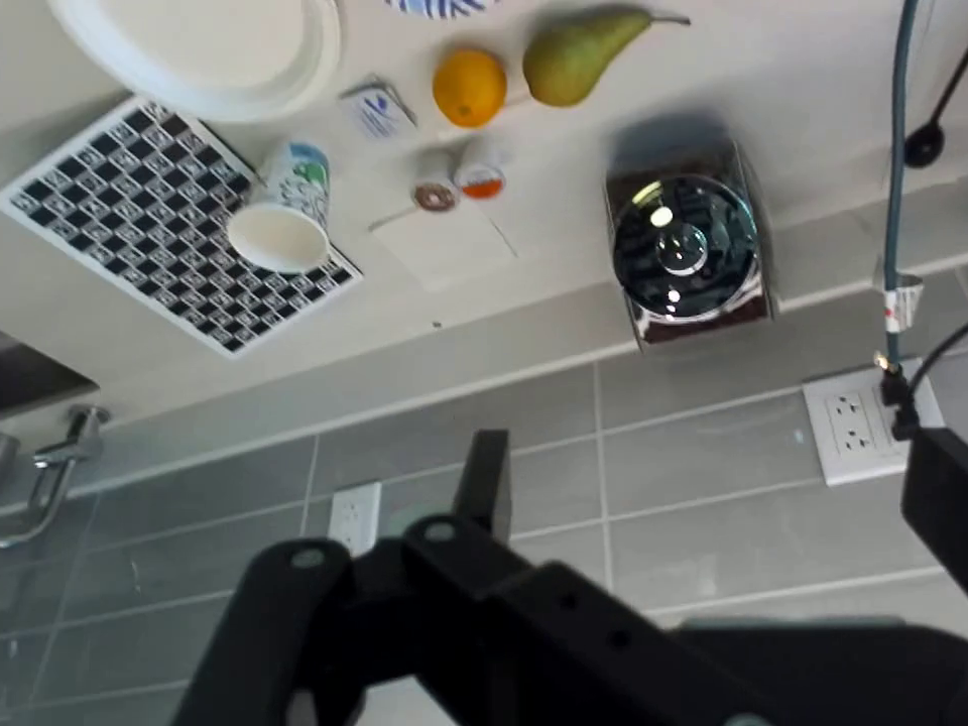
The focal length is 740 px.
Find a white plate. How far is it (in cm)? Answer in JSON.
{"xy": [229, 58], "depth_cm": 65.7}
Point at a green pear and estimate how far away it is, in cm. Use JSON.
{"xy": [574, 48], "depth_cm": 61.4}
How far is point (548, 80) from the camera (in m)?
0.62
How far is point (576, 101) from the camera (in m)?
0.65
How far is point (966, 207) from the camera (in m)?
0.80
